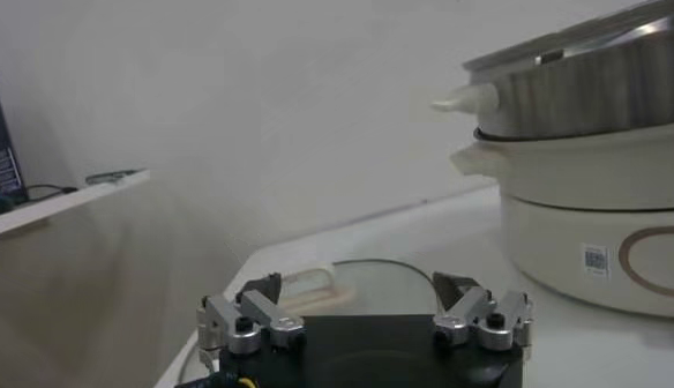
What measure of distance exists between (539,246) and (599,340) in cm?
7.9

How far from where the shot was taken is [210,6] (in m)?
0.666

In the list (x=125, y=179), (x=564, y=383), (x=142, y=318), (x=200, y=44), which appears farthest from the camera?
(x=142, y=318)

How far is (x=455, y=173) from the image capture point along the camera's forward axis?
69.8 centimetres

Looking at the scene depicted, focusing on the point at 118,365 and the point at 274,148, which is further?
the point at 118,365

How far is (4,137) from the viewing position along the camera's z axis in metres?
0.664

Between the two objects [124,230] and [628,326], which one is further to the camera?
[124,230]

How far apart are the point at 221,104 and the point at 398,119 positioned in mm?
329

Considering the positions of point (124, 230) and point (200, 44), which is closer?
point (200, 44)

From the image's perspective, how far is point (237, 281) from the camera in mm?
624

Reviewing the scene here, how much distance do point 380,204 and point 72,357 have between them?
2.612 feet

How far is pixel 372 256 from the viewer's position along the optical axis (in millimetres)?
547

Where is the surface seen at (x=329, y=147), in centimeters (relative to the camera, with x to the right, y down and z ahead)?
(-1.4, -8.7, 70.8)

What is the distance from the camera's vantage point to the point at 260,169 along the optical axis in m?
0.729

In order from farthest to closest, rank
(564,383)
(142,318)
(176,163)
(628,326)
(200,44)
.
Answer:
1. (142,318)
2. (176,163)
3. (200,44)
4. (628,326)
5. (564,383)

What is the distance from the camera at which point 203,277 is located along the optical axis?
79.5cm

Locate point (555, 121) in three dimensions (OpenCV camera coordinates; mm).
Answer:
(157, -52, 272)

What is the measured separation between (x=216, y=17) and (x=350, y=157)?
0.344 meters

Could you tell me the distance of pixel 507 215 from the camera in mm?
359

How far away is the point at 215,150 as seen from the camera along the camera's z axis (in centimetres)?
72.8

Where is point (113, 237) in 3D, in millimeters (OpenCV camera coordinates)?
(-468, 91, 791)

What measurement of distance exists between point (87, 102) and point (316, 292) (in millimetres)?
622

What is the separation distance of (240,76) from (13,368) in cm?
88.4
